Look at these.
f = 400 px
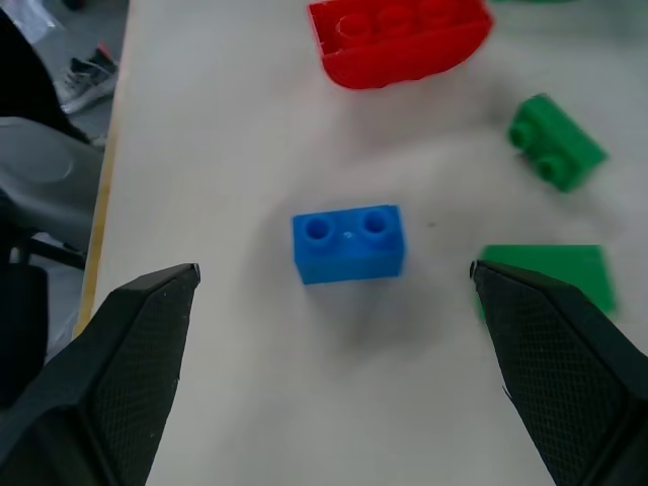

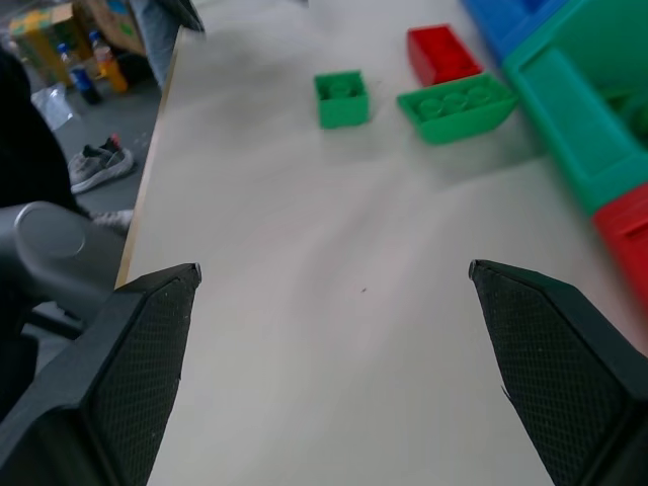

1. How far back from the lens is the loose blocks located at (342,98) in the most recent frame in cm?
24.7 centimetres
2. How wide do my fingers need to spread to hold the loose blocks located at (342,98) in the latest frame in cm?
3.0 centimetres
